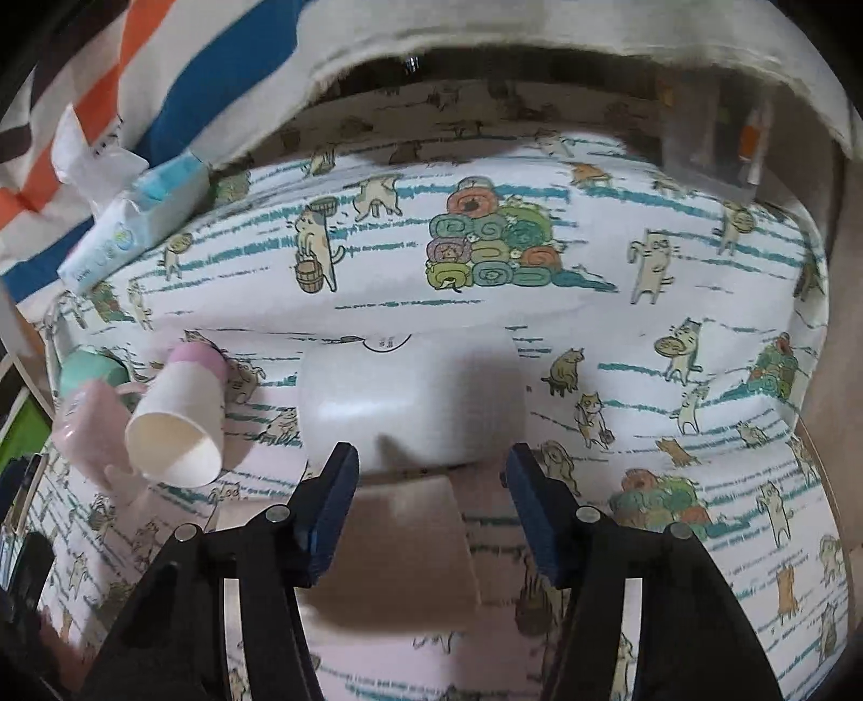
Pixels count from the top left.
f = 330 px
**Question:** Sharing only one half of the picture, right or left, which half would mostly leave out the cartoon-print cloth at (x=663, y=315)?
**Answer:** left

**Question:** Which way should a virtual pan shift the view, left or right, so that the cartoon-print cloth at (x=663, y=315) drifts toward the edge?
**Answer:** left

